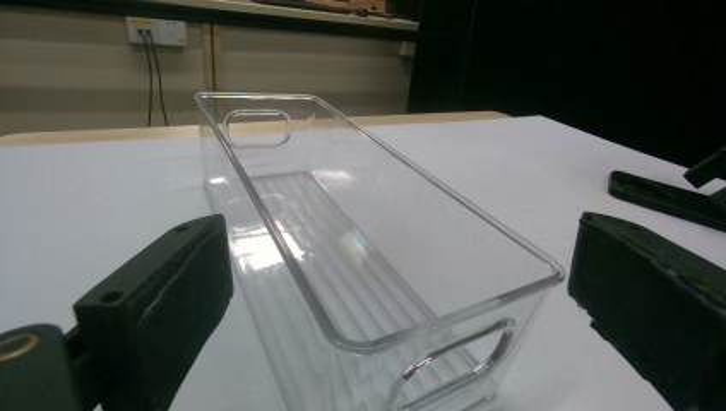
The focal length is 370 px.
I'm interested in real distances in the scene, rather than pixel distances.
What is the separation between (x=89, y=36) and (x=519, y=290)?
1.471 meters

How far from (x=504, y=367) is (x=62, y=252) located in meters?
0.257

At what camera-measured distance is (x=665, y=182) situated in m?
0.479

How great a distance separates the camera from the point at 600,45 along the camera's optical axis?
1054mm

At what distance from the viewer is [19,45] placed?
3.509 ft

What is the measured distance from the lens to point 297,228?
27.5 centimetres

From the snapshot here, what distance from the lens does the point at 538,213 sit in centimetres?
35.3

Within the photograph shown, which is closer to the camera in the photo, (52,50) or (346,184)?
(346,184)

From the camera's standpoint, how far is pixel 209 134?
234mm

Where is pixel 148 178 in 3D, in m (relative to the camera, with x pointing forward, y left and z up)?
(0.313, 0.182, 0.022)

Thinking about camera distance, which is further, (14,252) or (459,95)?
(459,95)

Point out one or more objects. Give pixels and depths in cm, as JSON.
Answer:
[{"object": "empty tray", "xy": [343, 249], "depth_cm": 25.9}, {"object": "phone case", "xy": [660, 192], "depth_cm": 41.5}]

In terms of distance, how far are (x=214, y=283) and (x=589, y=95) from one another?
1.284 m

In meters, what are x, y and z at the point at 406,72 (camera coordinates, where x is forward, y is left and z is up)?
(1.972, -0.229, 0.704)

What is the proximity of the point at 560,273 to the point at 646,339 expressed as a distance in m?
0.069

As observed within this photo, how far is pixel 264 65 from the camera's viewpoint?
1.523 meters

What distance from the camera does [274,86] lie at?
1.591m
